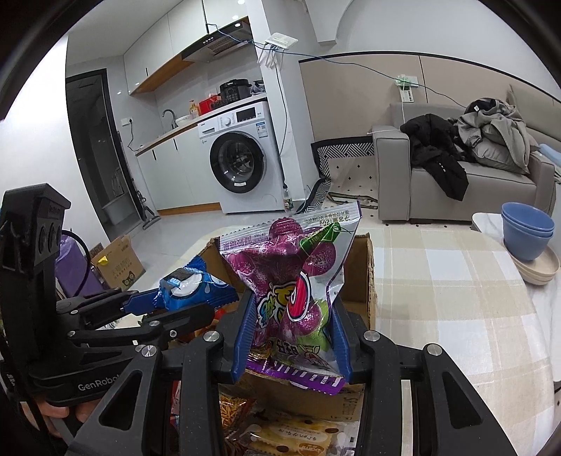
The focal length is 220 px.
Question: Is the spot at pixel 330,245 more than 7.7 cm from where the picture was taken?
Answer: Yes

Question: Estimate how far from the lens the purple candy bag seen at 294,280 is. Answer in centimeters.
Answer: I'd say 10.6 cm.

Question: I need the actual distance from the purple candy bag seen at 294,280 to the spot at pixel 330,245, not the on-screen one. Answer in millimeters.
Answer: Somewhere around 25 mm.

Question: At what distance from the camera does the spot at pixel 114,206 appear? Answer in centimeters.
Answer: Roughly 265.2 cm from the viewpoint.

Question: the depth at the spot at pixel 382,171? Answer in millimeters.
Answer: Maybe 1182 mm.

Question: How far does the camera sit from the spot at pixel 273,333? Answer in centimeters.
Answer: Looks like 10.7 cm.

